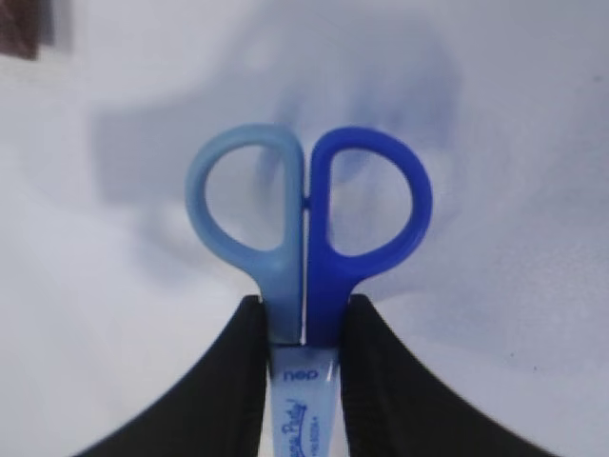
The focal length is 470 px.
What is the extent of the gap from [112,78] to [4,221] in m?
0.059

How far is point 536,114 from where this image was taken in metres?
0.114

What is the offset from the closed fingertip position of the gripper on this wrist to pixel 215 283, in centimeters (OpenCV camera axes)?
(-2.7, -0.3, 2.2)

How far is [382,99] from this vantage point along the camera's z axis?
11.6cm

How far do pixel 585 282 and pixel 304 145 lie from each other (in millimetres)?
87

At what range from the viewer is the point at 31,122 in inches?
5.02

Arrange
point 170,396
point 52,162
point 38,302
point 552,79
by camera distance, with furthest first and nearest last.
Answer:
point 38,302
point 52,162
point 552,79
point 170,396

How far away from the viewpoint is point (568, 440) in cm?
15.4

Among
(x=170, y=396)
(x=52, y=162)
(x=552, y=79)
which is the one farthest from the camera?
(x=52, y=162)

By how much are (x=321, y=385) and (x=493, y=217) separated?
63 mm

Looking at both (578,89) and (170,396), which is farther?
(578,89)

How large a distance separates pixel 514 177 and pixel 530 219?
13 mm

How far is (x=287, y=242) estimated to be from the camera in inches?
4.18

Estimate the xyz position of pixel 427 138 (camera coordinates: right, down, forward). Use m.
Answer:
(0.031, -0.018, 0.119)

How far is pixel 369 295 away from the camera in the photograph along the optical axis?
0.458ft

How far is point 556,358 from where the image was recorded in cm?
14.2

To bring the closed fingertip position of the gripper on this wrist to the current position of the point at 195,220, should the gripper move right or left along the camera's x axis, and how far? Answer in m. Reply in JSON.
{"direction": "left", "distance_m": 0.025}

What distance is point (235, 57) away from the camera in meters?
0.115

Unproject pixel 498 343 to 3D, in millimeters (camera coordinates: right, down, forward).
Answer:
(58, 40, 142)

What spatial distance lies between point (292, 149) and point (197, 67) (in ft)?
0.120

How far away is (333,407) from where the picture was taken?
0.123 m

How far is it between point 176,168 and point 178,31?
0.035 m

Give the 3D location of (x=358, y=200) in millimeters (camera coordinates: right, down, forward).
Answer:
(14, -3, 128)

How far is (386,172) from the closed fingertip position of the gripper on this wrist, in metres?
0.042

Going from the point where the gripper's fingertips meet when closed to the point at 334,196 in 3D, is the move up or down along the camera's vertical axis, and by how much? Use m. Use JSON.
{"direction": "up", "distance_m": 0.029}

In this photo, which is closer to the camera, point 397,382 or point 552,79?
point 397,382

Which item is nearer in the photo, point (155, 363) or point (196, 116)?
point (196, 116)
